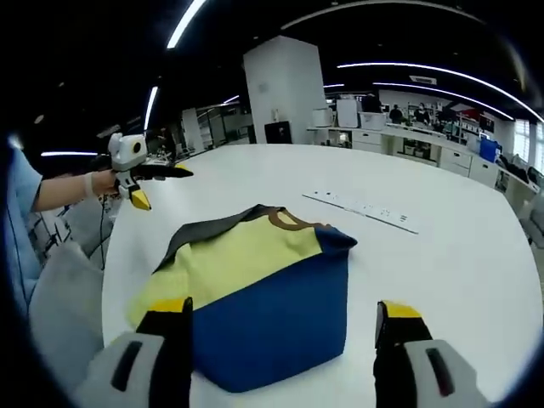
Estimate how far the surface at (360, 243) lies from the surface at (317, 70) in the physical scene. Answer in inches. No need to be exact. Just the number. 136
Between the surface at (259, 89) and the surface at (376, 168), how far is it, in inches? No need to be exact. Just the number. 114
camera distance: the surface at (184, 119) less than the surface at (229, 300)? No.
